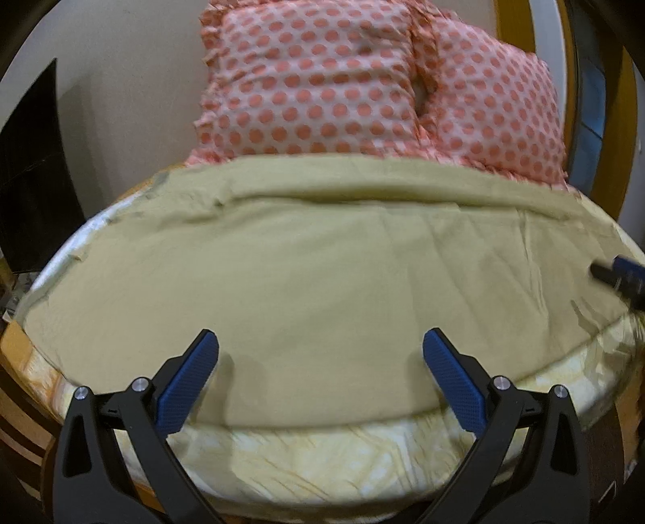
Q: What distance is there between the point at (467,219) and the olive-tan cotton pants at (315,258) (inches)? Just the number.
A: 6.4
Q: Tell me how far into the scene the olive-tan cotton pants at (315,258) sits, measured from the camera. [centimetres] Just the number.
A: 17.4
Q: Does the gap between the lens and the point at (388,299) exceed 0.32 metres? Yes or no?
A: No.
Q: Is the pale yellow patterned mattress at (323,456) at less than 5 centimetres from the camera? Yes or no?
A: No.
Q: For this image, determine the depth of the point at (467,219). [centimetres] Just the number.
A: 21.7
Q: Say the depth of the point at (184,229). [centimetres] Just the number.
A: 21.5
